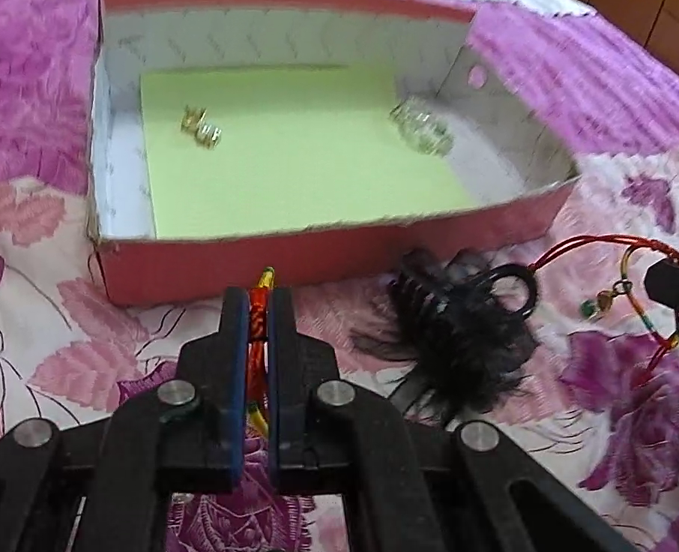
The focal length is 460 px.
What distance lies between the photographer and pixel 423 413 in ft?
0.632

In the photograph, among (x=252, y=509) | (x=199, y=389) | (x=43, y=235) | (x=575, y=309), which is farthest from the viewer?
(x=575, y=309)

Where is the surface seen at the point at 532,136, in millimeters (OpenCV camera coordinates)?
(142, -92, 300)

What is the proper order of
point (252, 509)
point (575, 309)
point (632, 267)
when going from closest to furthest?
point (252, 509) → point (575, 309) → point (632, 267)

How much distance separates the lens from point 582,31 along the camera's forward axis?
0.712 metres

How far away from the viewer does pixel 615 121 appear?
459mm

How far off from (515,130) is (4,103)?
373mm

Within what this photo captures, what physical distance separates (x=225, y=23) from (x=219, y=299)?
17.4 cm

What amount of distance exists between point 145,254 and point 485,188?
22.9 centimetres

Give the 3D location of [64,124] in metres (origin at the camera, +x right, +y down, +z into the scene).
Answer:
(-0.171, -0.091, 0.239)

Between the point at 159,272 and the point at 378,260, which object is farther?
the point at 378,260

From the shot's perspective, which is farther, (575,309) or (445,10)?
(445,10)

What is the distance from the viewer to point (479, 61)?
321 mm

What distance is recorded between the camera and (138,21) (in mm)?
223

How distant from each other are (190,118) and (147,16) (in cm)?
7.2

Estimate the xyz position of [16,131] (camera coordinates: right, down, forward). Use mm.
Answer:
(-203, -85, 227)

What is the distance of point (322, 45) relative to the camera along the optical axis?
290 millimetres

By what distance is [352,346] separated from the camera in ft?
0.675

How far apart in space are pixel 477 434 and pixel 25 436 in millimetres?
74

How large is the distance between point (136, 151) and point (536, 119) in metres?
0.272

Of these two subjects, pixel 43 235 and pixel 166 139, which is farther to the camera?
pixel 166 139

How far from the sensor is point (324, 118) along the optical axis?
0.306 metres

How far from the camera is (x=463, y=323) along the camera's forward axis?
19.0cm
